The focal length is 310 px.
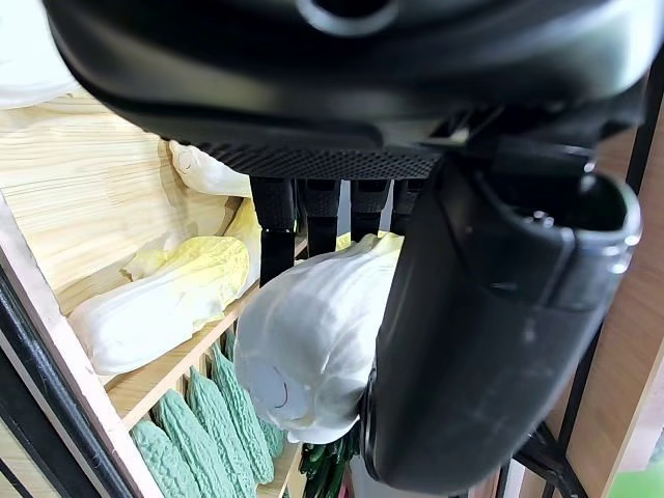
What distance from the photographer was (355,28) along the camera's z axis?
40 millimetres

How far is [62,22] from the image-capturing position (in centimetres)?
4.1

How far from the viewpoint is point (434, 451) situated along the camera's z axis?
0.063 meters

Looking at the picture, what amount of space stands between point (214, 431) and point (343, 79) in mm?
533

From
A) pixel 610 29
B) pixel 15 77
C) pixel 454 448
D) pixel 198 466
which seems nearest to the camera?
pixel 610 29

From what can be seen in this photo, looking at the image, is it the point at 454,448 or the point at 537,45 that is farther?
the point at 454,448

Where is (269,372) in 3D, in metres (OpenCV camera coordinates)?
(-0.022, 0.031, 0.088)

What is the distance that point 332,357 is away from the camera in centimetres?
8.2

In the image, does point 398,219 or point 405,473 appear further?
point 398,219

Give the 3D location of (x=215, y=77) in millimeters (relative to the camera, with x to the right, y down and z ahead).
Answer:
(-19, -27, 46)

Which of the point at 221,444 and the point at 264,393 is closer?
the point at 264,393

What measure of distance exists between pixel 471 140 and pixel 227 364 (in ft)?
1.738

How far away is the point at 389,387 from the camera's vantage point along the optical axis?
6.5 cm

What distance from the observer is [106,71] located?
4.6 centimetres

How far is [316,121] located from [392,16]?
0.019m

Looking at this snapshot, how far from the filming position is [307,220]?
15.1cm

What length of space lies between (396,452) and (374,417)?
1.2cm

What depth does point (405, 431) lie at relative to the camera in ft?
0.208

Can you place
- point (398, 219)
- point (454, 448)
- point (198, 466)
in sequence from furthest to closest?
1. point (198, 466)
2. point (398, 219)
3. point (454, 448)

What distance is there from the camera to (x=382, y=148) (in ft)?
0.201

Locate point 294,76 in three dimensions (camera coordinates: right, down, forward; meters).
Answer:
(-0.008, -0.026, 0.045)

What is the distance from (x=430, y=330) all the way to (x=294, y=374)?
1.81 inches

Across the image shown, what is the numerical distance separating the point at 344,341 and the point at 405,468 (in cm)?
3.1
